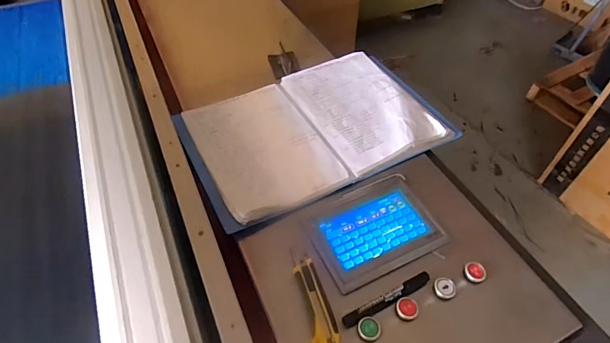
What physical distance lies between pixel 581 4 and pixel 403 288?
8.504 feet

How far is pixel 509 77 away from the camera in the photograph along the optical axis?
6.346 ft

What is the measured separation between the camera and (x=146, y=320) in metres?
0.382

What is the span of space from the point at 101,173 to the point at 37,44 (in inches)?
30.01

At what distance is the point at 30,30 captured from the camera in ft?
3.500

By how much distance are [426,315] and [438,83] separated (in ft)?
6.046

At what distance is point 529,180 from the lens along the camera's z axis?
5.083 feet

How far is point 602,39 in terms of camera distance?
2.092 metres

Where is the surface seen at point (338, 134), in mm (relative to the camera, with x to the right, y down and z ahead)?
(65, -71, 710)

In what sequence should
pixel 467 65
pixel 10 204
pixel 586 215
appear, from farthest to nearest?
pixel 467 65 > pixel 586 215 > pixel 10 204

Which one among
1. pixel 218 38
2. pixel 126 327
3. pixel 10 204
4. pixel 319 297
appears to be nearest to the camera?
pixel 126 327

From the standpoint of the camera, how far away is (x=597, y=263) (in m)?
1.260

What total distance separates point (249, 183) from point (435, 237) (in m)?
0.313

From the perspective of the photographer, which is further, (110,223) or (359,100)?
(359,100)

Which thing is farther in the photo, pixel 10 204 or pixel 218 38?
pixel 218 38

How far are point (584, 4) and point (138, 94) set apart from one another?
2660mm

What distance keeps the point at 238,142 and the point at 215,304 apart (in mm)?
356

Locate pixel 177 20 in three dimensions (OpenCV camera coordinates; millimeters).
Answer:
(-351, -417, 1030)

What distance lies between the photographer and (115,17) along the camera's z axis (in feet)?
2.724

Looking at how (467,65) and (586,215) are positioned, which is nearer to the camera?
(586,215)

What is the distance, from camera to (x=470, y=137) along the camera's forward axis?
174.3 centimetres

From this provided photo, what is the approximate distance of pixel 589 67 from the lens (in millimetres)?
1823

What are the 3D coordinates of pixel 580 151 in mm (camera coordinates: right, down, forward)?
(1005, -71, 1351)
